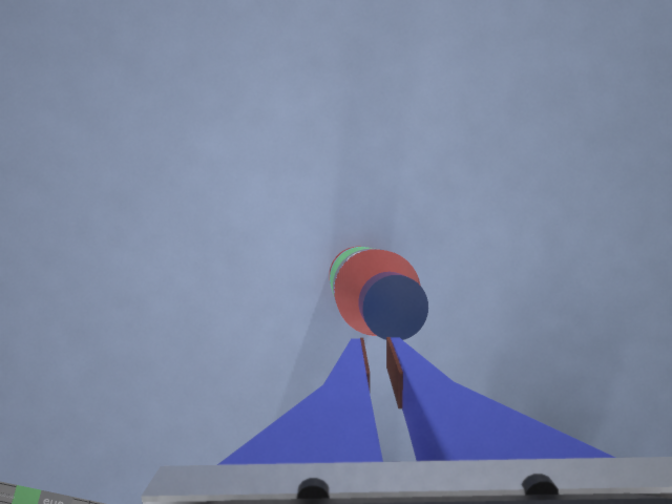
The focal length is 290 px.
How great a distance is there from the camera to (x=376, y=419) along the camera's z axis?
255 millimetres

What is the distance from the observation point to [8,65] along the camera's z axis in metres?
0.223

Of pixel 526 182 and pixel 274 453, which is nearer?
pixel 274 453

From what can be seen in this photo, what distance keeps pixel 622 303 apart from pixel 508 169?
0.532 ft

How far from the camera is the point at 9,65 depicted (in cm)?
22.3

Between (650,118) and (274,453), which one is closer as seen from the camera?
(274,453)

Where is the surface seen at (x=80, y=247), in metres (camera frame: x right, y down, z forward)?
(-0.202, -0.004, 0.232)

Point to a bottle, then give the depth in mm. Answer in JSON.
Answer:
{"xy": [380, 295], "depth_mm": 131}

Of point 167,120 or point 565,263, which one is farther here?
point 565,263

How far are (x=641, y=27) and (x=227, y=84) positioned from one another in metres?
0.358

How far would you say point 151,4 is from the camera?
22.8 centimetres

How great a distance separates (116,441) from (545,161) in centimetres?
43.1

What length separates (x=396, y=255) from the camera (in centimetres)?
16.5

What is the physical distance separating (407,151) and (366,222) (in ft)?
0.224

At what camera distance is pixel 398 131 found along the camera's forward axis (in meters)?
0.245

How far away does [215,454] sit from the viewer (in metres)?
0.247

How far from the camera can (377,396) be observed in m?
0.254

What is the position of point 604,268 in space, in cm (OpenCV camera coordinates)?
(24.0, 1.5, 26.3)
